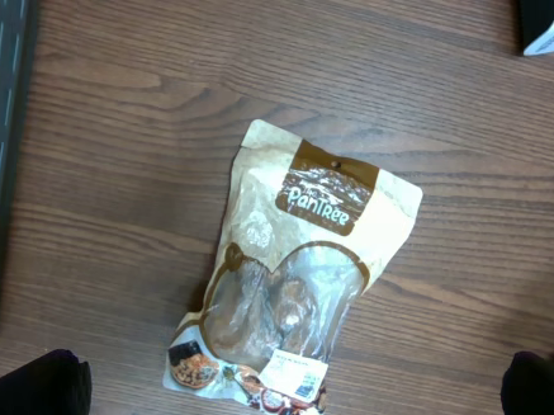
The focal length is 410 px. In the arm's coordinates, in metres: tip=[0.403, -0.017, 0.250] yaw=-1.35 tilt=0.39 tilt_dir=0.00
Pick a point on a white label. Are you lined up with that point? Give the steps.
White label: at (293, 375)
Where the gripper would land: (254, 249)
Offset right in the picture ≈ 0.032 m
Offset up in the picture ≈ -0.100 m
Picture right, in the arm's axes = (cos(yaw), sin(yaw)) = (cos(-1.35), sin(-1.35)) = (0.219, -0.976)
Picture up, in the arm's axes = (-sin(yaw), cos(yaw)) = (0.976, 0.219)
Move = offset right * picture right + offset up * picture up = 0.032 * (0.219, -0.976) + (-0.100) * (0.976, 0.219) = (-0.091, -0.053) m
Goal = tip + move = (0.403, -0.017) + (-0.091, -0.053) = (0.312, -0.070) m
Length of the move = sqrt((-0.091)^2 + (-0.053)^2) = 0.105 m
Lined up (within 0.02 m)? 0.105 >= 0.02, so no
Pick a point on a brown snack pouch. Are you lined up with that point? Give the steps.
Brown snack pouch: at (321, 210)
Where the gripper would land: (254, 249)
Offset right in the picture ≈ 0.054 m
Offset up in the picture ≈ 0.031 m
Picture right, in the arm's axes = (cos(yaw), sin(yaw)) = (cos(-1.35), sin(-1.35)) = (0.219, -0.976)
Picture up, in the arm's axes = (-sin(yaw), cos(yaw)) = (0.976, 0.219)
Move = offset right * picture right + offset up * picture up = 0.054 * (0.219, -0.976) + 0.031 * (0.976, 0.219) = (0.042, -0.046) m
Goal = tip + move = (0.403, -0.017) + (0.042, -0.046) = (0.445, -0.063) m
Length of the move = sqrt(0.042^2 + (-0.046)^2) = 0.062 m
Lined up (within 0.02 m)? 0.062 >= 0.02, so no
